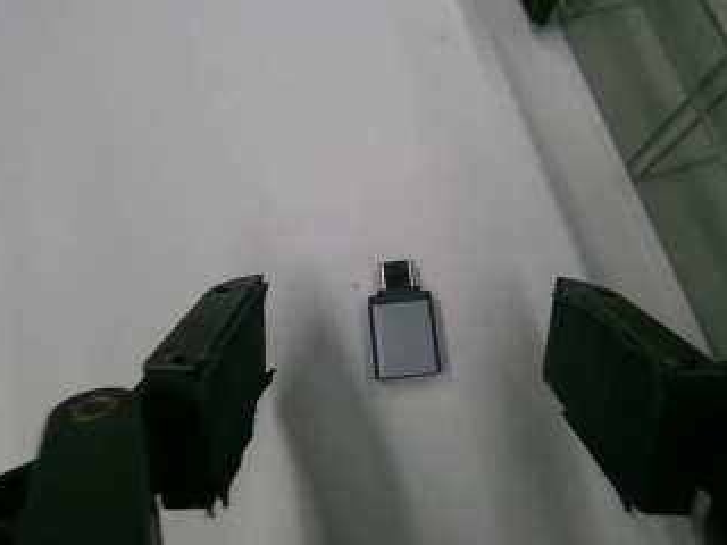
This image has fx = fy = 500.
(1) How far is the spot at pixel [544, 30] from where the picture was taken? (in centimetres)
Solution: Estimated at 13.3 centimetres.
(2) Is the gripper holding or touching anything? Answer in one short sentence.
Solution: No, the gripper's jaws are open and not holding anything.
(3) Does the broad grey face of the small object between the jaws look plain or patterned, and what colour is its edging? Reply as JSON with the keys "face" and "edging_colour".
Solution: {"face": "plain", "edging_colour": "black"}
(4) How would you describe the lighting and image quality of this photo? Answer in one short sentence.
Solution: The lighting is dim and soft, and the image is a little grainy.
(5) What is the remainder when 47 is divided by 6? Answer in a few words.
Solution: The remainder is 5.
